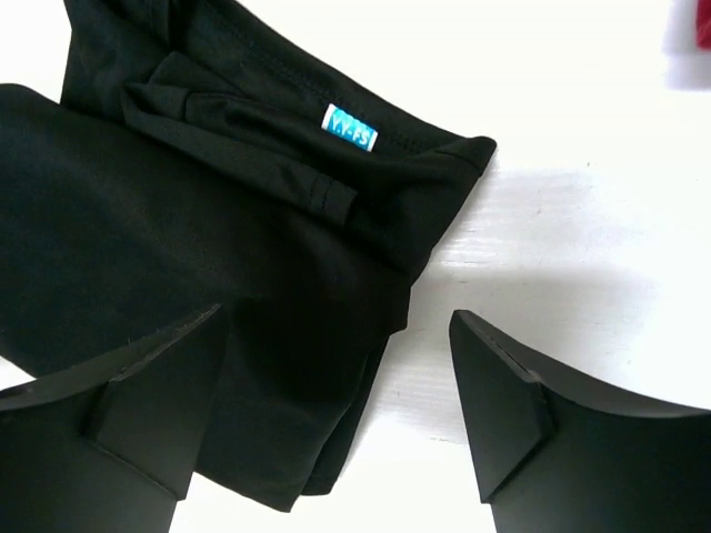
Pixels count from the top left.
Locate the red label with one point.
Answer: I can't find the red label in this picture.
